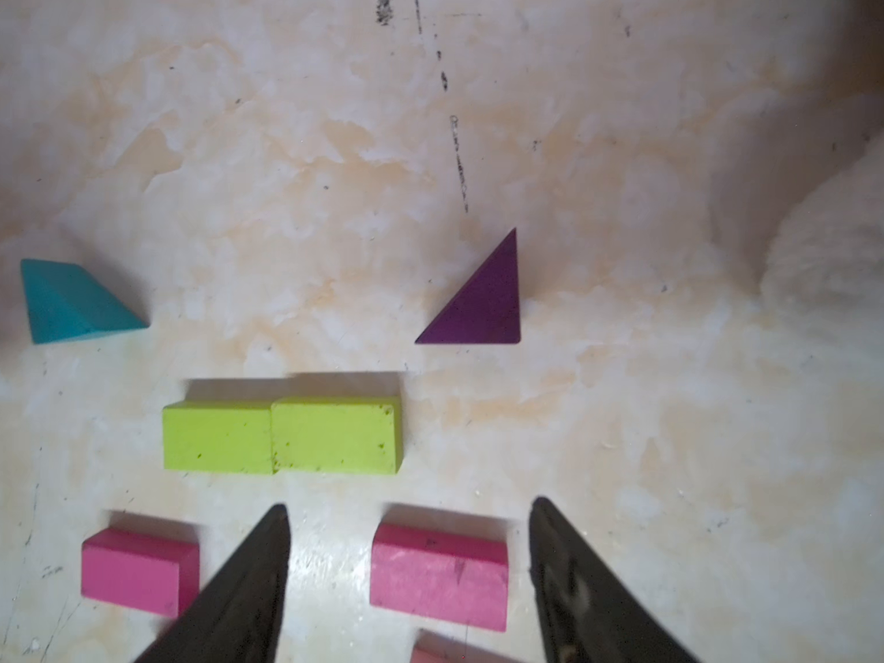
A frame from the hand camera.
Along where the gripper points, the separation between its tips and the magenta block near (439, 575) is 40 millimeters.
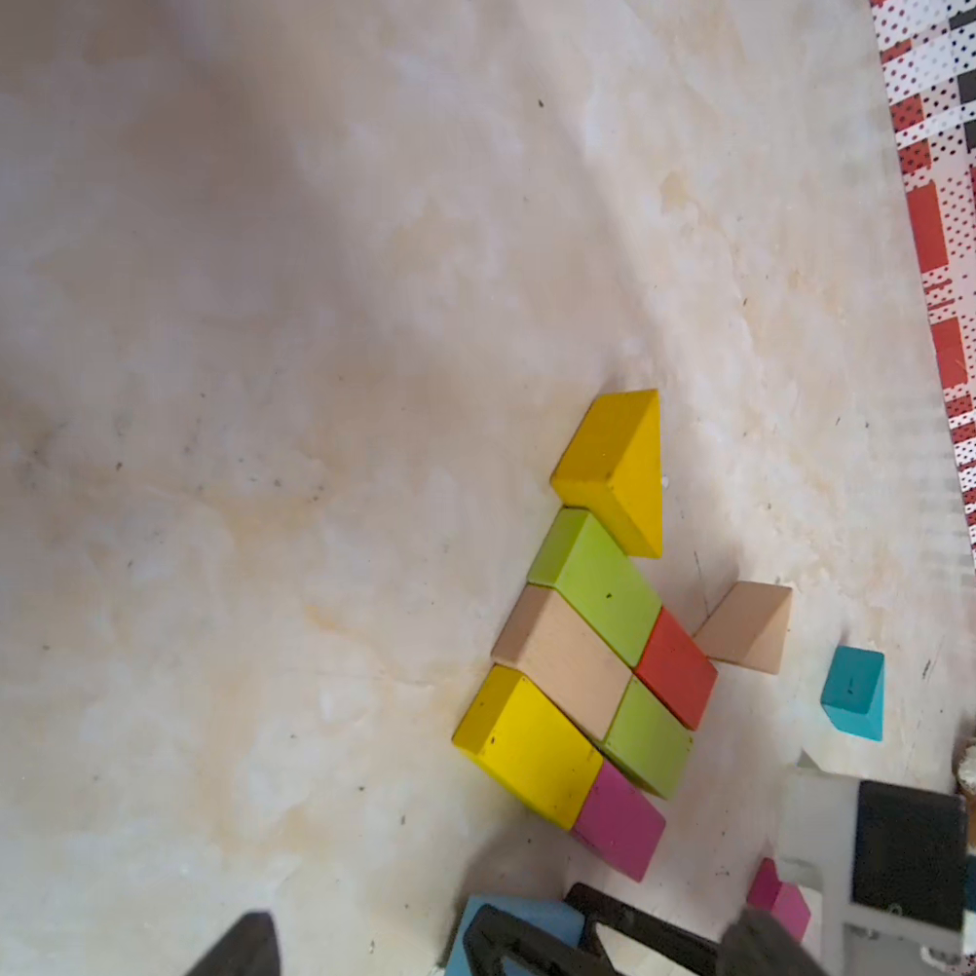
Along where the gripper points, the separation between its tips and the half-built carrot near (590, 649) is 145 millimeters.
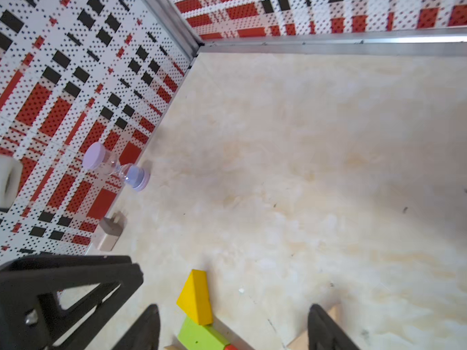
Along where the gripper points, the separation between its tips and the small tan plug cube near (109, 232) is 259 millimeters.
